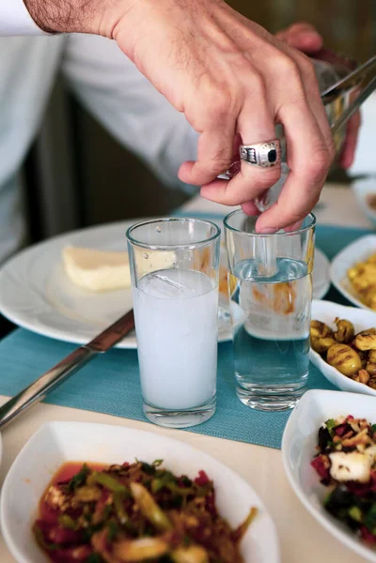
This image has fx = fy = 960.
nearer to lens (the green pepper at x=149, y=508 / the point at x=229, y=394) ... green pepper at x=149, y=508
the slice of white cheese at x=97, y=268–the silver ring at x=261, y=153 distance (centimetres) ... 28.9
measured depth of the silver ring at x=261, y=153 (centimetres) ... 57.0
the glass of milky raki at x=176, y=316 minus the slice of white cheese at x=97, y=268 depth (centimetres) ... -22.6
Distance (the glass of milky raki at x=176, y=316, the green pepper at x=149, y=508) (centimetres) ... 13.1
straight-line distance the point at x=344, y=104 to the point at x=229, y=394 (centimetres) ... 26.9
